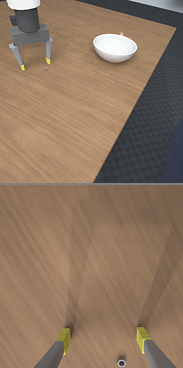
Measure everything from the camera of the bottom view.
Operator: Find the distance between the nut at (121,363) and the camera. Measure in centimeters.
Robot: 12 cm.
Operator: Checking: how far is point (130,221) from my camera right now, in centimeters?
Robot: 10 cm.
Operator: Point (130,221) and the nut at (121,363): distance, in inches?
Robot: 7 in.
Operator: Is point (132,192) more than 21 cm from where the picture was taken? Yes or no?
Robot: No.
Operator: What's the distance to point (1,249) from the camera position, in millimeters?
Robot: 125 mm.
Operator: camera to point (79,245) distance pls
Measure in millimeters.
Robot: 113 mm.
